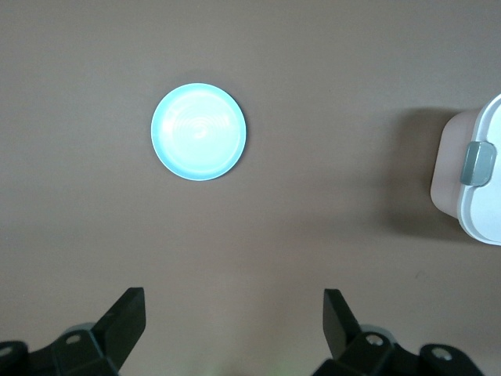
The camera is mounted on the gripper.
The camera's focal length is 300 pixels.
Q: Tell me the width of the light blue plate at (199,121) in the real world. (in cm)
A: 18.2
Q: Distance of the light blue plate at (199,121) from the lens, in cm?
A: 59.2
